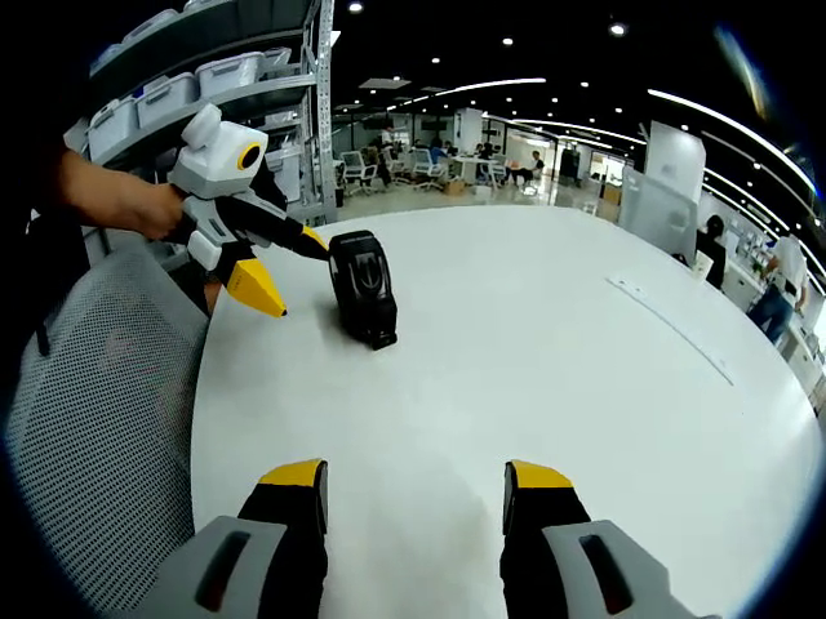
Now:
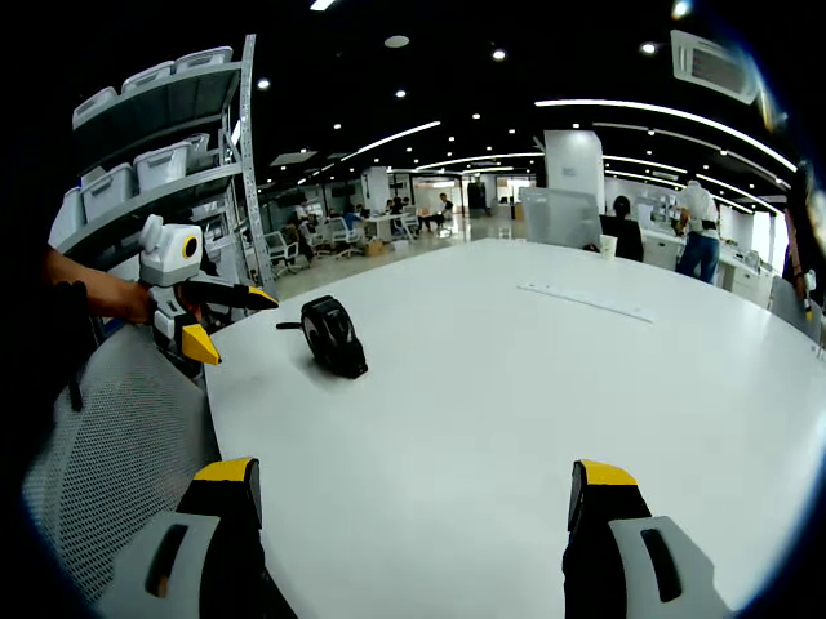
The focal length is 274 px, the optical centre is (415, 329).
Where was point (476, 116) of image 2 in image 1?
[584, 84]
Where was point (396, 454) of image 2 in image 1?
[386, 486]
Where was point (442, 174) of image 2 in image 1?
[538, 133]
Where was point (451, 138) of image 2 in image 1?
[554, 99]
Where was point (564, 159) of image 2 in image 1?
[667, 155]
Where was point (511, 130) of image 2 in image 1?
[618, 109]
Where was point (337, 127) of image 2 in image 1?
[435, 61]
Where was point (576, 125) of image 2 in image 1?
[685, 127]
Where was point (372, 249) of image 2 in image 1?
[452, 188]
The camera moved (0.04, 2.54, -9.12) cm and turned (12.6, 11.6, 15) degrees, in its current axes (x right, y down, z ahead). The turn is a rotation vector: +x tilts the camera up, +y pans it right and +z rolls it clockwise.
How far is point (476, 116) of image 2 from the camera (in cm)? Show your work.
Same point in image 1: (584, 84)
Lens distortion: too large to triangulate
Estimated depth ~ 342.1 cm
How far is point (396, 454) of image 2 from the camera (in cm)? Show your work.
Same point in image 1: (386, 486)
Lens distortion: too large to triangulate
Estimated depth ~ 20.8 cm
